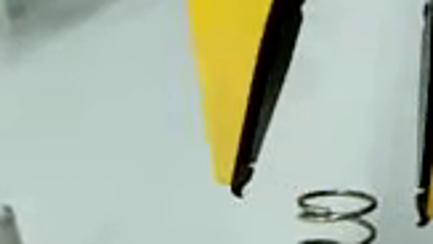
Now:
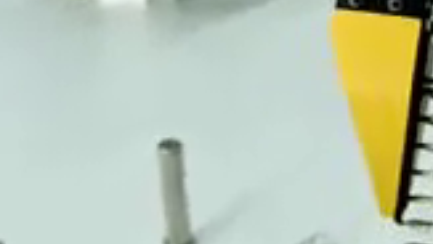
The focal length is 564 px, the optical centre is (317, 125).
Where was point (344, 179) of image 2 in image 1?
[188, 211]
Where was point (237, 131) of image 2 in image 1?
[79, 165]
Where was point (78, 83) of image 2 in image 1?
out of view
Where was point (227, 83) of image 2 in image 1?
[64, 109]
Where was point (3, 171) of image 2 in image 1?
out of view
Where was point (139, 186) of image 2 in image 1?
out of view
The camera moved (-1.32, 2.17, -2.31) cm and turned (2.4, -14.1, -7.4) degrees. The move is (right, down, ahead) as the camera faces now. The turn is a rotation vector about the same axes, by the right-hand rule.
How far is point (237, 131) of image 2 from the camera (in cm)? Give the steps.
Match in image 1: (79, 165)
Lens distortion: too large to triangulate
Estimated depth ~ 38.3 cm
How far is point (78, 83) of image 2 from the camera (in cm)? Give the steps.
Match in image 1: out of view, so can't triangulate
Estimated depth ~ 44.0 cm
